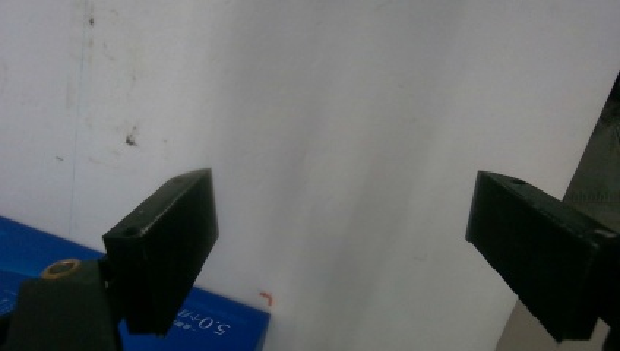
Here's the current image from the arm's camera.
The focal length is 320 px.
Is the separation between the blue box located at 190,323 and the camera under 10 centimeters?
no

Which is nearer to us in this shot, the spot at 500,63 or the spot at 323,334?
the spot at 500,63

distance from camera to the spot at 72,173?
21.7 centimeters

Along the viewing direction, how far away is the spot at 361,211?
19.1 centimeters

